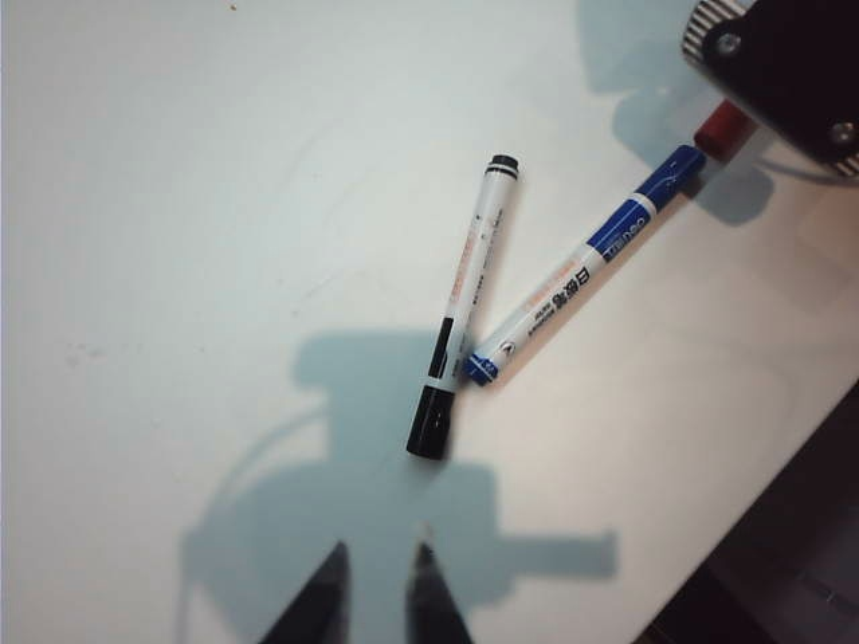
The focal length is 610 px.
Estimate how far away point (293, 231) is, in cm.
30.6
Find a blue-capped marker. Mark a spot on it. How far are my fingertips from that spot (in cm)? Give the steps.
Where the fingertips would meet: pixel (381, 567), depth ≈ 9.5 cm
Blue-capped marker: pixel (685, 164), depth ≈ 27.7 cm
Forward = object depth − fingertip depth = 27.7 − 9.5 = 18.2 cm
Right of the fingertips ≈ 12.0 cm
Down from the fingertips ≈ -11.0 cm
Distance = √(forward² + right² + down²) = √(18.2² + 12.0² + (-11.0)²) = 24.4 cm
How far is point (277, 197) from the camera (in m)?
0.310
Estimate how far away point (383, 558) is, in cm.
28.2
